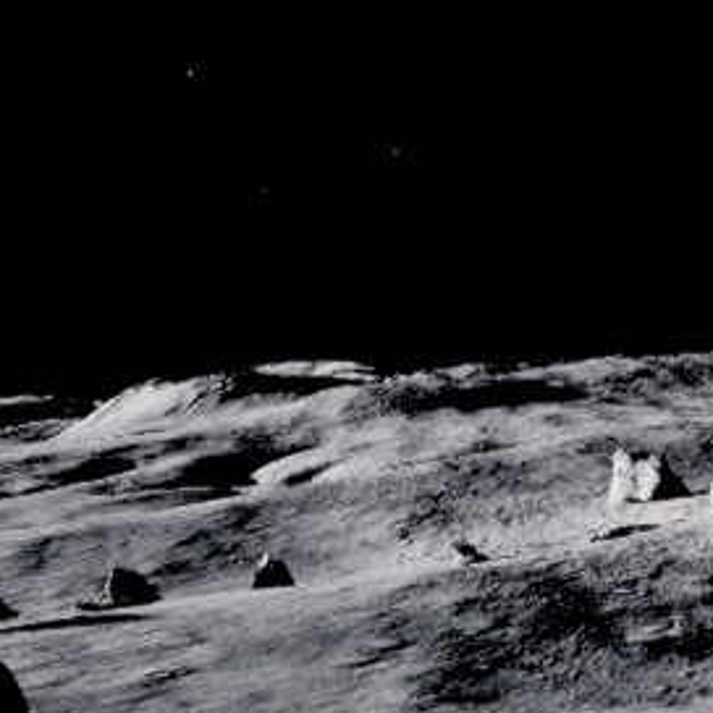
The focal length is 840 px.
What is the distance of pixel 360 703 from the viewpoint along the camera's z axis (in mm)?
13750

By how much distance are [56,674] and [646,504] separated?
56.2m

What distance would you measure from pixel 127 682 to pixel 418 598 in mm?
9996

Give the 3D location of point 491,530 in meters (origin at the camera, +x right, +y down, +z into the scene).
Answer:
(10.97, 14.36, 65.35)

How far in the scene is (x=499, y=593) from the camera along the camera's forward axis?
24225 millimetres

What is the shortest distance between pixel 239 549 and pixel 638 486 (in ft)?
110

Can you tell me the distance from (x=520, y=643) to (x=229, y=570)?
47053mm

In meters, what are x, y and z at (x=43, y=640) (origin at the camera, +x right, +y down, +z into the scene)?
(-8.09, 7.60, 22.16)

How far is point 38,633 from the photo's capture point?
23792mm

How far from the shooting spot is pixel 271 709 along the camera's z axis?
13.6 m

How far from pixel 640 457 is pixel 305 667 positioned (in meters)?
57.5

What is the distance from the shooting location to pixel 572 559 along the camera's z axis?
30.4 m

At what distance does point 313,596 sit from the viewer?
26.0 meters

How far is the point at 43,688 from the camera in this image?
1645 cm

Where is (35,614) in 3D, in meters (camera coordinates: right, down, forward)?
(-19.31, 16.12, 51.83)

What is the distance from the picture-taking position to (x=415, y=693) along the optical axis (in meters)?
14.3

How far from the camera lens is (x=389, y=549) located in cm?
6497
